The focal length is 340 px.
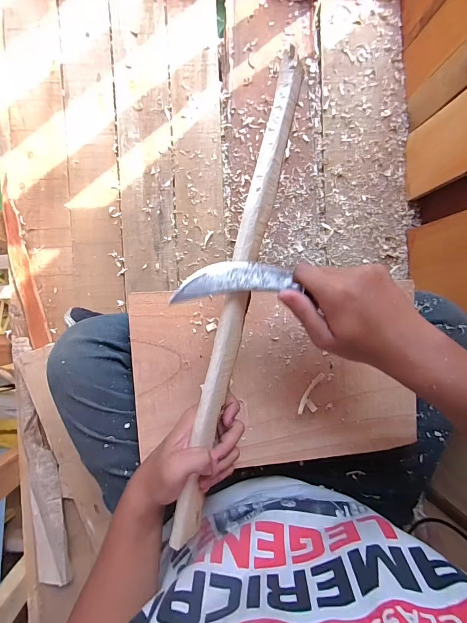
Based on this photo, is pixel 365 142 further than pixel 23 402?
Yes

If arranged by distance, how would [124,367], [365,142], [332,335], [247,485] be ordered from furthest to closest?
[365,142], [247,485], [124,367], [332,335]

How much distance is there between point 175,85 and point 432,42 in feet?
1.385

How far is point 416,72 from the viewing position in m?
0.592

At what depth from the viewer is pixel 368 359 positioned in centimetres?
29.2

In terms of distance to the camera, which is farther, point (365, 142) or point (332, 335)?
point (365, 142)

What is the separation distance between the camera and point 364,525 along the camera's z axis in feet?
1.104

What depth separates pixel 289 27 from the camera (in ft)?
2.011

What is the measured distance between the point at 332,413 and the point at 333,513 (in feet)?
0.347

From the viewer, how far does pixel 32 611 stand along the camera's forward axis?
58.9cm

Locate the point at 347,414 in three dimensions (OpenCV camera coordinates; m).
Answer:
(0.134, 0.121, 0.405)

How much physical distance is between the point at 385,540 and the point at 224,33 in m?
0.767

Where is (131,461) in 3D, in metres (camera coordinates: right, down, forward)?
(-0.120, 0.176, 0.404)

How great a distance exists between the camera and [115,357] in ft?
1.254

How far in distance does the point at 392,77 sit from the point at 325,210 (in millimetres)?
275

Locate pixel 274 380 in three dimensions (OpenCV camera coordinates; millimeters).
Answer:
(46, 78, 391)

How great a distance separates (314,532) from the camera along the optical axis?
0.353 m

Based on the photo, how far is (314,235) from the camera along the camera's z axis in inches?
24.43

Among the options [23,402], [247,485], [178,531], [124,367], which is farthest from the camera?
[23,402]

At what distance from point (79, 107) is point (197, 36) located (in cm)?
23.9

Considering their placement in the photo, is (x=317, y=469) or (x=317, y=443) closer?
(x=317, y=443)

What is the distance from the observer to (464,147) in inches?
19.37
